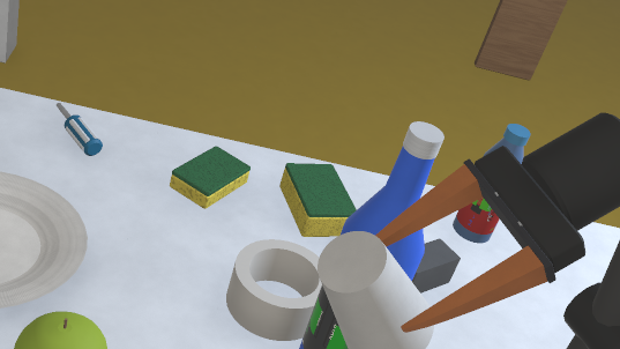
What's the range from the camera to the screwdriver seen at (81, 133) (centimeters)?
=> 106.6
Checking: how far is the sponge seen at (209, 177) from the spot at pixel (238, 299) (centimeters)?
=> 20.8
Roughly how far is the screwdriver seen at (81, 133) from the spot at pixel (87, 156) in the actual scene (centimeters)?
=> 2.9
